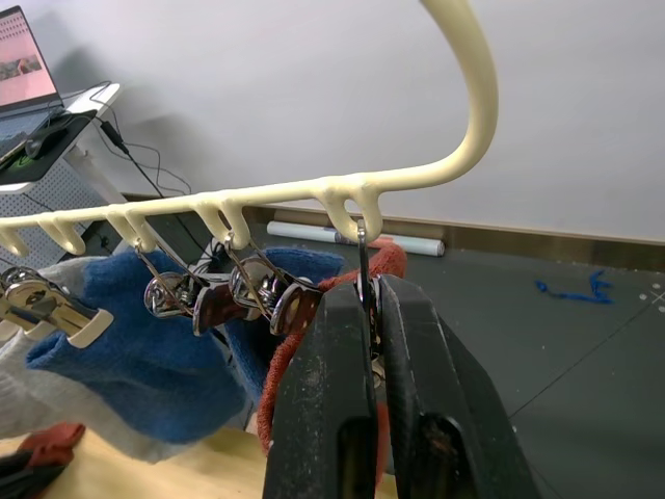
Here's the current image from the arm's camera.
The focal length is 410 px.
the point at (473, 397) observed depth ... 0.063m
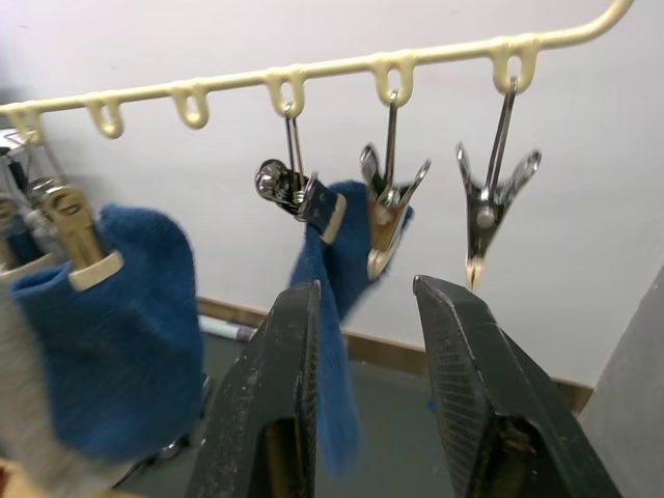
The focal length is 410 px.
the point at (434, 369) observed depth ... 0.090m
